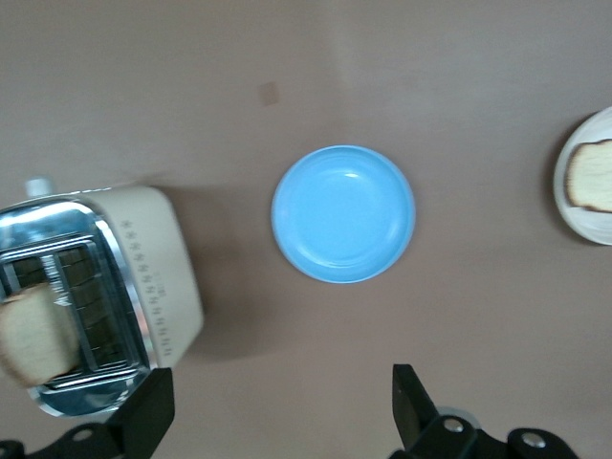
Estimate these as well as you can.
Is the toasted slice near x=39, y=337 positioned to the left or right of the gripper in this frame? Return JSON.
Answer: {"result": "left"}
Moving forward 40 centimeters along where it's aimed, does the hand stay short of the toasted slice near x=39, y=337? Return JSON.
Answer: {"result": false}
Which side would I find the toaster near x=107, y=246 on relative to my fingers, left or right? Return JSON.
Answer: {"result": "left"}
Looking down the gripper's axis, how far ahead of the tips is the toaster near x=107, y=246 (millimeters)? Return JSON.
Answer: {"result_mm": 220}
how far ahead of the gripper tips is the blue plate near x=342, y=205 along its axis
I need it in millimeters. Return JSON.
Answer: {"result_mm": 384}
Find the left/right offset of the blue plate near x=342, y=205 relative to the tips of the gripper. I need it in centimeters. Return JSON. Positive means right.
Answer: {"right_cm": 5.9}
